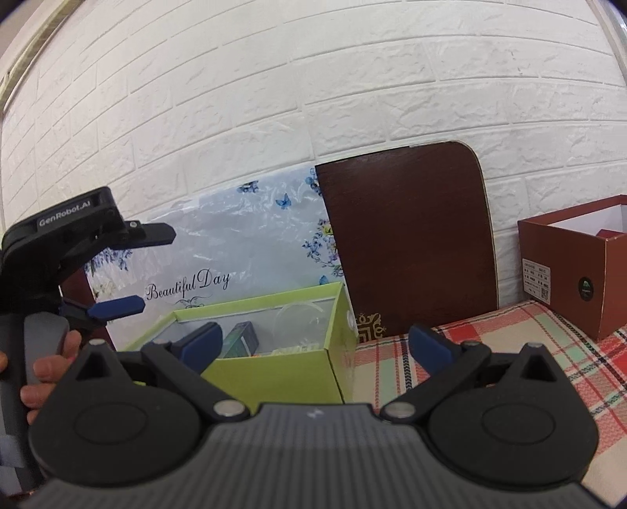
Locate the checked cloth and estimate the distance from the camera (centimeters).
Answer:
(513, 328), 28.1 centimeters

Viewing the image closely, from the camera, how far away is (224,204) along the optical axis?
38.8cm

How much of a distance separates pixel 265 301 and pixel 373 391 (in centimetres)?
19.2

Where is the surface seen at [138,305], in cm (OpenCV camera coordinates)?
(-16.6, 5.0, 23.6)

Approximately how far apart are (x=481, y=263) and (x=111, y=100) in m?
0.702

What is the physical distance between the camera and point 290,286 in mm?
394

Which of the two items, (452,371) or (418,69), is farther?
(418,69)

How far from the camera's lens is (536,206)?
1.129 feet

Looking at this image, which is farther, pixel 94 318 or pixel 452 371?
pixel 94 318

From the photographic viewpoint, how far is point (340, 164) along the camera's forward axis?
1.180 ft

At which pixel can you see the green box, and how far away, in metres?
(274, 372), 0.233 metres

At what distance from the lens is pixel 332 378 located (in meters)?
0.227

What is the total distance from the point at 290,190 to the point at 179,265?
209mm

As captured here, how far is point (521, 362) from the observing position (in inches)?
2.66

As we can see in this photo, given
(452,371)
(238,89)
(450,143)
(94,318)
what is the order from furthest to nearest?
(238,89) → (450,143) → (94,318) → (452,371)

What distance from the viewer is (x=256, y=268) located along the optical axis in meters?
0.397

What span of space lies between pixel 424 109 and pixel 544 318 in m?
0.317

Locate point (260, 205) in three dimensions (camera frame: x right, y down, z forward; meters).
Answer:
(-0.072, -0.064, 0.380)

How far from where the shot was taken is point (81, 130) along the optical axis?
43.1 cm
